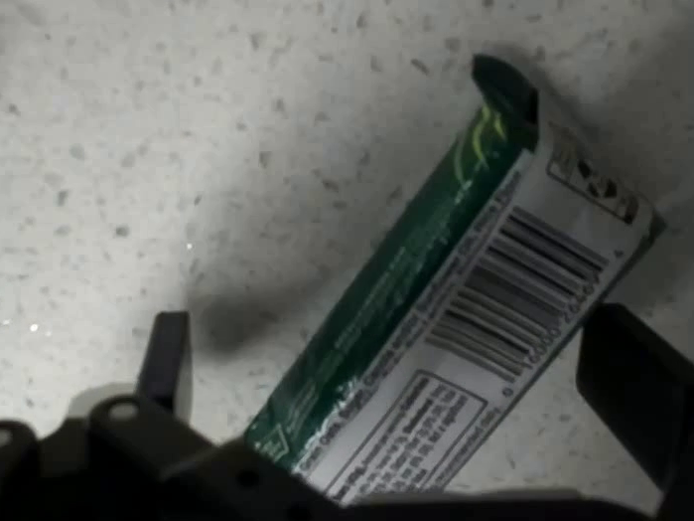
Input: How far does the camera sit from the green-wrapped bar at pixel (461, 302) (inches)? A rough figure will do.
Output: 6 in
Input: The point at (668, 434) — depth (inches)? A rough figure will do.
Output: 5 in
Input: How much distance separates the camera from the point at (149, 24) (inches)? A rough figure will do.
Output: 5 in
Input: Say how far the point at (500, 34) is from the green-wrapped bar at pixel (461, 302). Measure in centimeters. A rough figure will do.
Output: 5 cm
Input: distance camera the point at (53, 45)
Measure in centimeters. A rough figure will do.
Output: 13 cm
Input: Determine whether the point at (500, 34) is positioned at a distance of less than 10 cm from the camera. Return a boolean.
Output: false
